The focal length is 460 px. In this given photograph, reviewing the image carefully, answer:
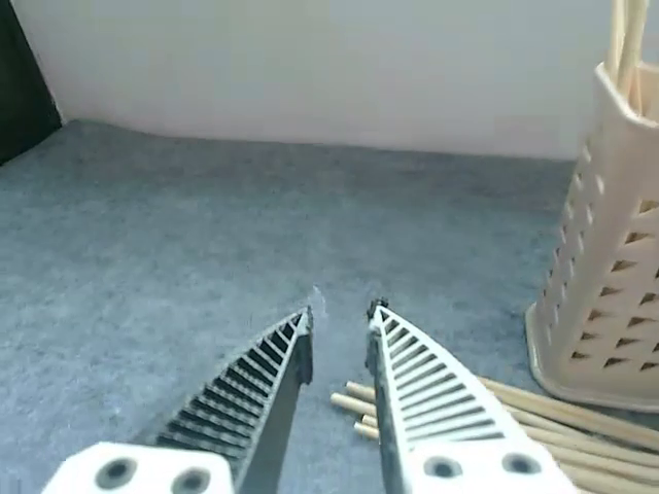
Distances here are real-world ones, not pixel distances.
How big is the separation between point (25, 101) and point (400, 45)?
1.371 feet

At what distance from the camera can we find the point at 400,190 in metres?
0.424

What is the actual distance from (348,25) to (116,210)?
0.884 feet

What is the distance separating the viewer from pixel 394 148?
0.486 m

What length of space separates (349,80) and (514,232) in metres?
0.213

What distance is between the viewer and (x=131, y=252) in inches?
14.85

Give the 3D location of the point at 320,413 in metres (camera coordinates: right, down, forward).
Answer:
(-0.005, 0.091, 0.254)

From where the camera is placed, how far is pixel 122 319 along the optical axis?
0.319 metres

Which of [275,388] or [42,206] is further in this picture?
[42,206]

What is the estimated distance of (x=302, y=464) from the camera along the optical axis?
9.17 inches

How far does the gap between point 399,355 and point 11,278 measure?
362mm

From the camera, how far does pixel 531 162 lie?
1.462 feet

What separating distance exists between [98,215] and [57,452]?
23.3cm

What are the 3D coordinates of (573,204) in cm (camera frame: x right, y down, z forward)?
(11.9, -2.0, 22.8)

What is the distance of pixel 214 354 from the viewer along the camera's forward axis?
0.951ft

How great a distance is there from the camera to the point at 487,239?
362 mm

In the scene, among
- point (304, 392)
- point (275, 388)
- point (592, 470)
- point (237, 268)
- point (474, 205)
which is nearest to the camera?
point (275, 388)

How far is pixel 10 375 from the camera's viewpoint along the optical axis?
28.7 cm

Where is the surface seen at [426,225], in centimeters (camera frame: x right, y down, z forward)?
(8.0, -1.6, 38.1)

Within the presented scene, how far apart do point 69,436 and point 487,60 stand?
41.5 centimetres

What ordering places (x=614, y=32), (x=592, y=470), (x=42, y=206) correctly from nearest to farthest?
(x=614, y=32)
(x=592, y=470)
(x=42, y=206)

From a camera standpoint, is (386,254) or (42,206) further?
(42,206)

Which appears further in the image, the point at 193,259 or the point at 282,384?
the point at 193,259
